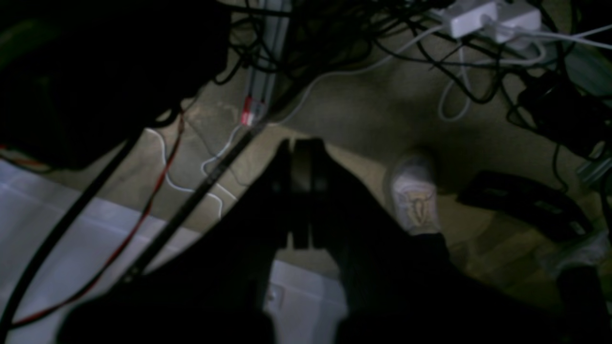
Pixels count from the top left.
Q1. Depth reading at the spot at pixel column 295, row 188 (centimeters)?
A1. about 8.9 centimeters

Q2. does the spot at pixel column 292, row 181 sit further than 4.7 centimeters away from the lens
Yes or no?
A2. yes

